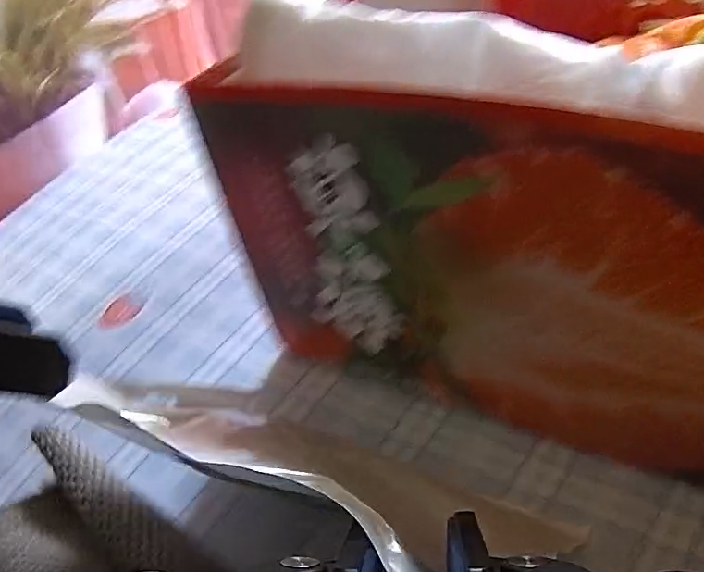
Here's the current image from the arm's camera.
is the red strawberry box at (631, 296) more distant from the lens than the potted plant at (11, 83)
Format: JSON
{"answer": false}
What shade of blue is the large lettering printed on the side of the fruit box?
The large lettering on the box is white, not blue.
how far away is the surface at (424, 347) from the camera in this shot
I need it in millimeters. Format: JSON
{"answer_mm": 244}
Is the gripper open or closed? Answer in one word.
Open
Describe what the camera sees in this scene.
A red box printed with a large orange-red fruit, green leaves and white characters stands on a pale plaid tablecloth, with white material along its top edge. A clear or whitish plastic wrapper lies in front of it near the gripper. A plant in a pale pot is in the upper left background.
